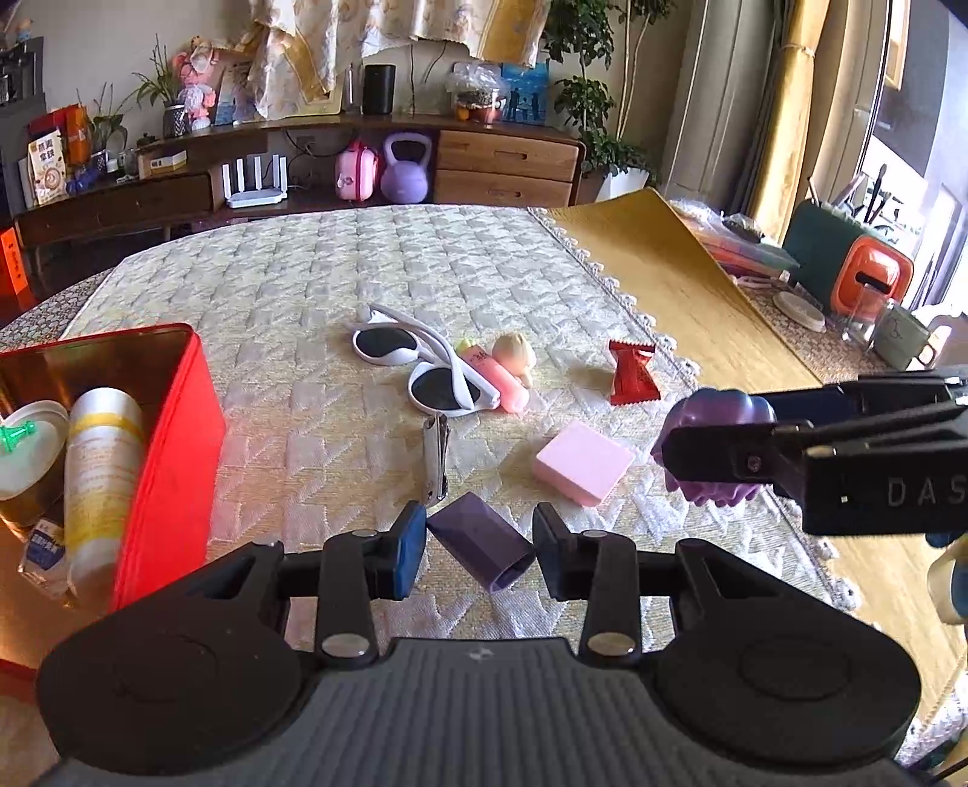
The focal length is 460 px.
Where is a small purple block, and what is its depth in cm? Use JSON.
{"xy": [480, 548], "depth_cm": 14.5}
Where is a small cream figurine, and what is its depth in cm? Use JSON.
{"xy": [515, 358], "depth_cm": 27.4}
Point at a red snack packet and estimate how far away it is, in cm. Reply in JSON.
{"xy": [633, 373], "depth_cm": 28.4}
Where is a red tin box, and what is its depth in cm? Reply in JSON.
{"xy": [176, 436], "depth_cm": 15.5}
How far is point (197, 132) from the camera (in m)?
1.265
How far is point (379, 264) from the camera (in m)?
0.397
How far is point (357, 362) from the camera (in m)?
0.286
